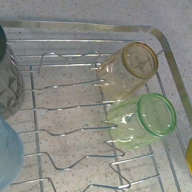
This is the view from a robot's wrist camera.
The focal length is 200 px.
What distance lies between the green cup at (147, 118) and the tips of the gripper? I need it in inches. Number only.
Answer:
6.6
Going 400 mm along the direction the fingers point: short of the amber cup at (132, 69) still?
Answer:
no
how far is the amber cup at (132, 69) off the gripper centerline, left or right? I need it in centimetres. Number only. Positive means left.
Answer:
-6.0
